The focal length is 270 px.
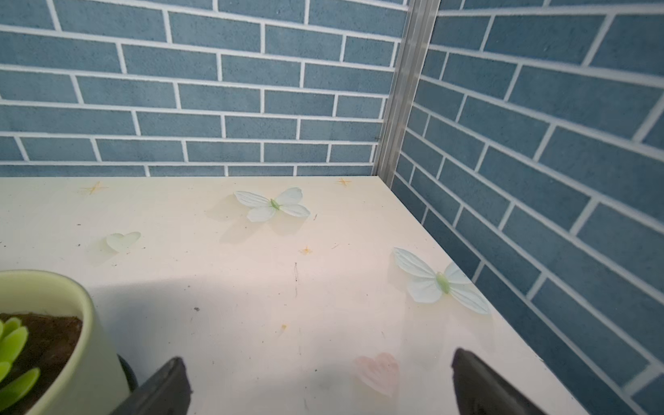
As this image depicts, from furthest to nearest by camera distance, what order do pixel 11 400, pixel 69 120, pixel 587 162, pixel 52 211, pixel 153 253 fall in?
pixel 69 120 > pixel 52 211 > pixel 153 253 > pixel 587 162 > pixel 11 400

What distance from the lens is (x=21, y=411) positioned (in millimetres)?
101

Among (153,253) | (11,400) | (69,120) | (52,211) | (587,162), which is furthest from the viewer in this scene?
(69,120)

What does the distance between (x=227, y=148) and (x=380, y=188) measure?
0.906 feet

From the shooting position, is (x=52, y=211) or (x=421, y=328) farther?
(x=52, y=211)

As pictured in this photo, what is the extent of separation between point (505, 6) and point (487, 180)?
7.52 inches

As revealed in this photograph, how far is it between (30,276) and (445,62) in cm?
49.2

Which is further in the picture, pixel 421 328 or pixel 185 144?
pixel 185 144

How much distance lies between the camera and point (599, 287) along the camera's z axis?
259 mm

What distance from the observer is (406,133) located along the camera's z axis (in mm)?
513

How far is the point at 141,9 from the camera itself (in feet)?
1.08

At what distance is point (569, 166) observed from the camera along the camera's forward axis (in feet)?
0.92

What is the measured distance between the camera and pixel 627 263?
24.1cm

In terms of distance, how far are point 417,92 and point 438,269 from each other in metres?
0.28

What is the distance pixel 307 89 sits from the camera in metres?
0.44

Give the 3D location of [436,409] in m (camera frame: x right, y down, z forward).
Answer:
(0.079, 0.144, 0.212)

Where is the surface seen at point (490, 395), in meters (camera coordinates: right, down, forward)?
(0.046, 0.051, 0.082)

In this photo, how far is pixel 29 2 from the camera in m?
0.30

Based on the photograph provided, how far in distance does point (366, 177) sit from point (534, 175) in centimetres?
26.4

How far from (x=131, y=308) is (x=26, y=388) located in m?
0.14

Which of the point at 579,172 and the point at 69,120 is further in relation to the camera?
the point at 69,120

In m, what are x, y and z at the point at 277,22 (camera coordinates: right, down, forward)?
(-0.078, -0.242, 0.378)

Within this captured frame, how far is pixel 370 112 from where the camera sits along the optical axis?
0.50m
